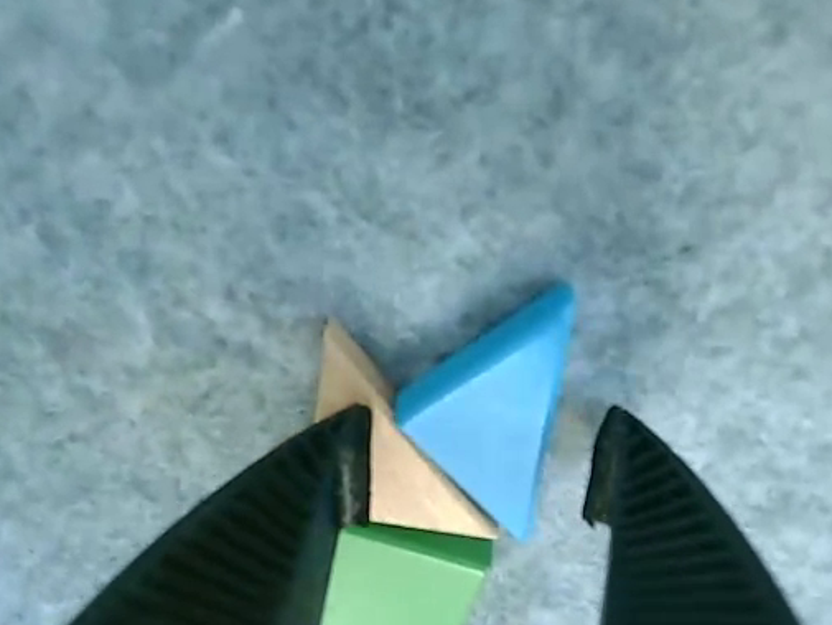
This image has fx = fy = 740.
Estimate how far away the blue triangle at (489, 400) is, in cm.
11.8
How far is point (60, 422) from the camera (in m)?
0.14
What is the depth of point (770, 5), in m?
0.09
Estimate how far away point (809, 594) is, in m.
0.14
